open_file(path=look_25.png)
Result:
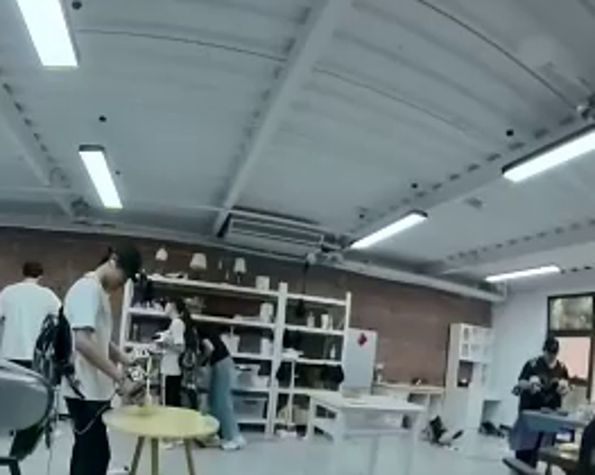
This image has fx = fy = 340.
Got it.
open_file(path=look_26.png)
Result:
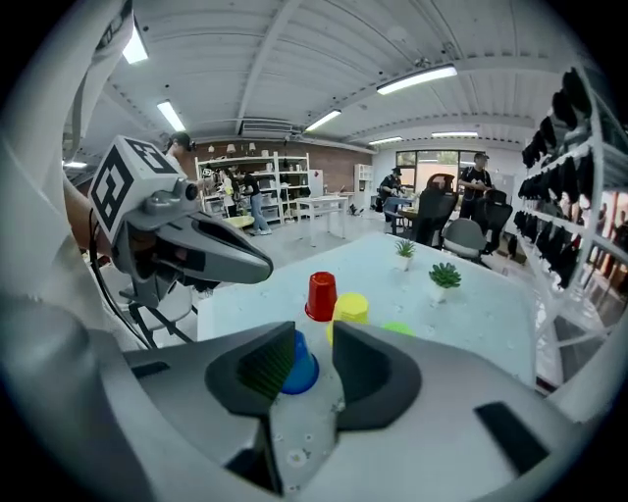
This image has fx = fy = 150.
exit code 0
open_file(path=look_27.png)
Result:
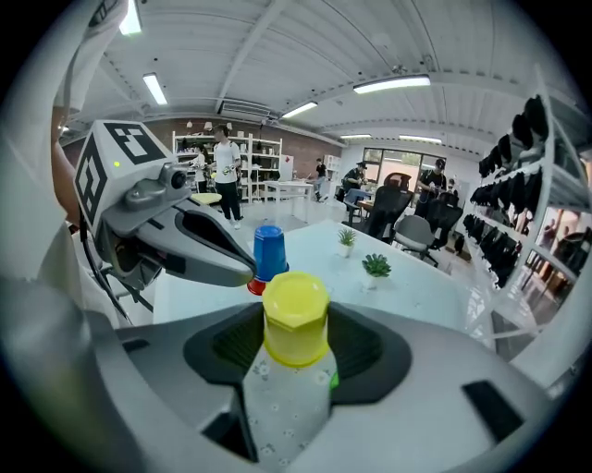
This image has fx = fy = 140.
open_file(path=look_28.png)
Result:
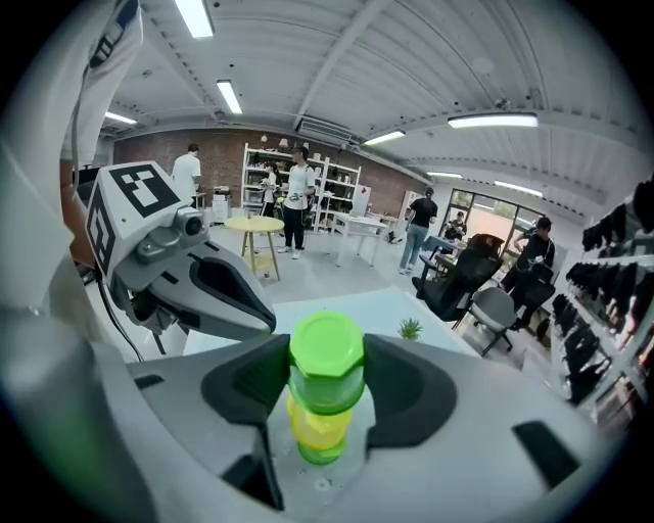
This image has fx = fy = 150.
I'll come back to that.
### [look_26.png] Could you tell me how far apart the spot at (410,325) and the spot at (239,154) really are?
~448 centimetres.

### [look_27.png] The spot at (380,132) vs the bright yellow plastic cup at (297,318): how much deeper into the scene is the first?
~349 centimetres.

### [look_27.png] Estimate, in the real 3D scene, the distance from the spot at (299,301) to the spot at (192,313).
~26 centimetres.

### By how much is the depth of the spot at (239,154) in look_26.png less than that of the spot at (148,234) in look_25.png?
117 centimetres.

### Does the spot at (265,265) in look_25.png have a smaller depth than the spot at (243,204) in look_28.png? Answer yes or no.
No.

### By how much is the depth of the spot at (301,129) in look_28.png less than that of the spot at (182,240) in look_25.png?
153 centimetres.

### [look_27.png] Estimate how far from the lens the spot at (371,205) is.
~210 centimetres.

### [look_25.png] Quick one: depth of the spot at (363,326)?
~504 centimetres.

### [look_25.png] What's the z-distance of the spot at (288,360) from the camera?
~424 centimetres.

